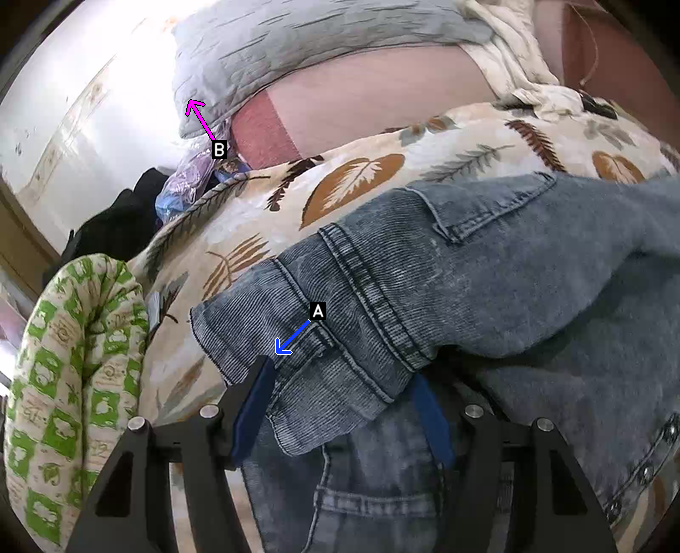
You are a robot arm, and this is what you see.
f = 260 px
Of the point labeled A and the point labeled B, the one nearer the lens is the point labeled A.
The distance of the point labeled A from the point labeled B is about 47 cm.
